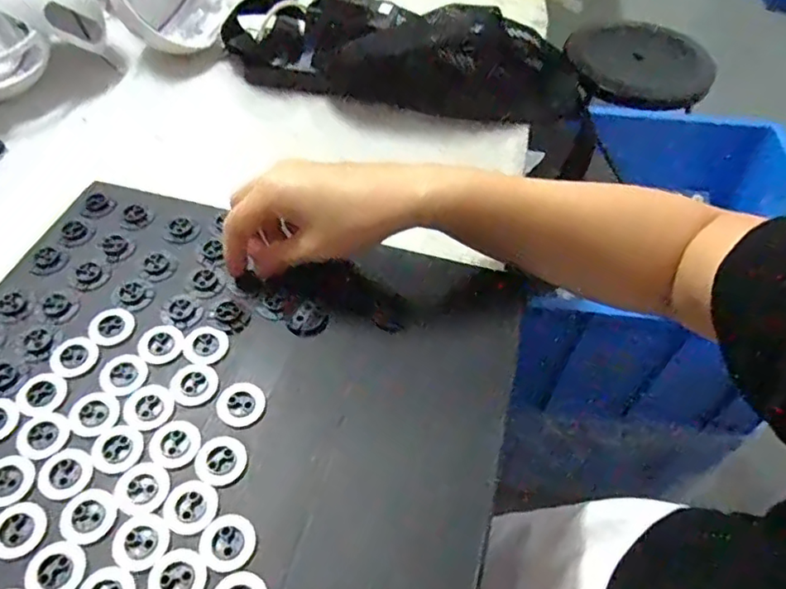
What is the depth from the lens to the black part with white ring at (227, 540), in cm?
31.2
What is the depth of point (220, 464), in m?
0.34
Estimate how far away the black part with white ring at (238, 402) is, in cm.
36.0
